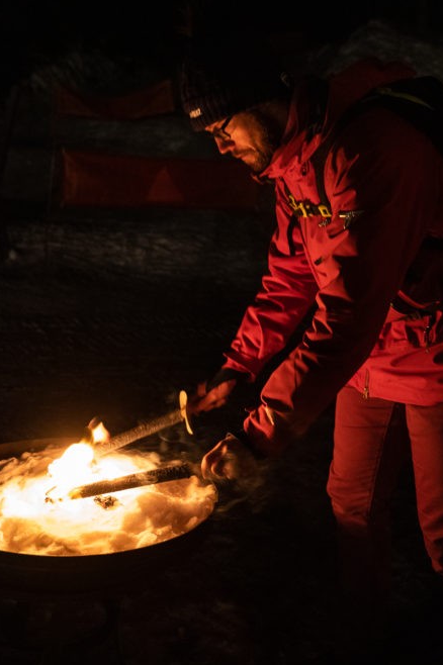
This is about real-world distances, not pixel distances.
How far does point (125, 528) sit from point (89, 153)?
7.05 metres

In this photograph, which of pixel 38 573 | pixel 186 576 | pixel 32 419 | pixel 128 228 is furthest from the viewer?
pixel 128 228

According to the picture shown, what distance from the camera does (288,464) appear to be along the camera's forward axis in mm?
4872

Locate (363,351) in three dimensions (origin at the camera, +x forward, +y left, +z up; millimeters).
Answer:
(2284, -406, -54)

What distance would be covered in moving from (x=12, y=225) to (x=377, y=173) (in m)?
8.81

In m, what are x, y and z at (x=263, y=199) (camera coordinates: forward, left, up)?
(11.15, -0.59, 1.87)

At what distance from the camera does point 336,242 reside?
2239mm

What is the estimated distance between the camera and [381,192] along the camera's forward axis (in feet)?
7.02

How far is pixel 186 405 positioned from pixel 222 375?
0.64ft

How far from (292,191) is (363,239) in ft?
1.43

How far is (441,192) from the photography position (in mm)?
2277

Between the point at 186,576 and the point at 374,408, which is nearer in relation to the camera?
the point at 374,408

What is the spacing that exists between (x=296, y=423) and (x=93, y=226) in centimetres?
866

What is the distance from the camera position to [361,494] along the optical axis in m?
2.92

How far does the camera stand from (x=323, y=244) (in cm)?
242

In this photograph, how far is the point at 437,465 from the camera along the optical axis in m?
2.57

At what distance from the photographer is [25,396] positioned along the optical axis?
18.2 ft

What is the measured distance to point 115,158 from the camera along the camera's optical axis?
894cm

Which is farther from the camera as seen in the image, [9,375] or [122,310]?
[122,310]

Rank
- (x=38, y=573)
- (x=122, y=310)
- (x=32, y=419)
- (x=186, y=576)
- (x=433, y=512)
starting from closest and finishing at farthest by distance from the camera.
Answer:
(x=38, y=573) → (x=433, y=512) → (x=186, y=576) → (x=32, y=419) → (x=122, y=310)

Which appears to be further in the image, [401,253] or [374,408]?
[374,408]

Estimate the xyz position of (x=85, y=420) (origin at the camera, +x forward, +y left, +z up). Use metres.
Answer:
(5.31, 0.92, -0.60)

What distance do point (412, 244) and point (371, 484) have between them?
1.05 m
